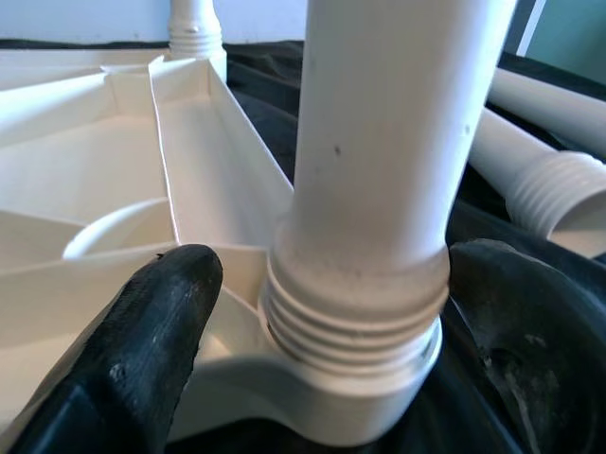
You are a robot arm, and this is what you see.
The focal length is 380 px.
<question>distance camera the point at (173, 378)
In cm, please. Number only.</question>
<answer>6.8</answer>
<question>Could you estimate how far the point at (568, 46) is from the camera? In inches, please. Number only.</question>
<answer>32.8</answer>
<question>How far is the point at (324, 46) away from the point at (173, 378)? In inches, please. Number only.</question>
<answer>2.5</answer>
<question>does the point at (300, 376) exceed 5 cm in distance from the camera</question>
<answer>Yep</answer>
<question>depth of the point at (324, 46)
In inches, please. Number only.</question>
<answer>2.6</answer>
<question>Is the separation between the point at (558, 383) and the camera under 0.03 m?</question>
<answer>Nope</answer>
